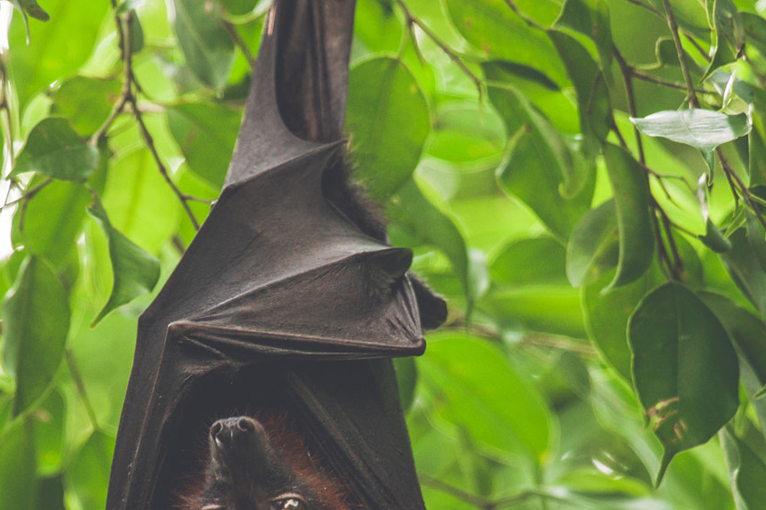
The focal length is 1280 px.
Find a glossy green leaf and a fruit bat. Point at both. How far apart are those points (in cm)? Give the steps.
Glossy green leaf: at (682, 370), depth ≈ 40.0 cm
Fruit bat: at (276, 370), depth ≈ 51.0 cm
Offset in the image plane ≈ 13.0 cm
Depth offset = 51.0 - 40.0 = 11.0 cm
Straight-line distance = √(offset in the image plane² + depth offset²) = √(13.0² + 11.0²) = 17.0 cm
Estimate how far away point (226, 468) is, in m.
0.513
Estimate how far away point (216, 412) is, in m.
0.521
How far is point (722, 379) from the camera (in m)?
0.397
